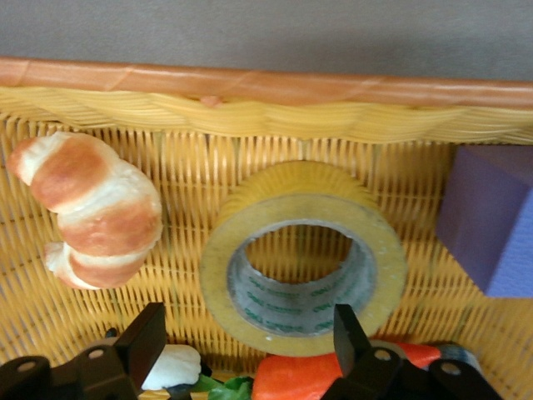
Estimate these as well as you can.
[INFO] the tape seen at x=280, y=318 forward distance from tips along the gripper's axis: 4.1 centimeters
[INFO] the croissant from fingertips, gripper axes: left 7.2 centimeters / up 6.2 centimeters / forward 0.4 centimeters
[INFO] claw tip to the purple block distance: 13.2 centimeters
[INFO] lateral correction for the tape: right 1.7 centimeters
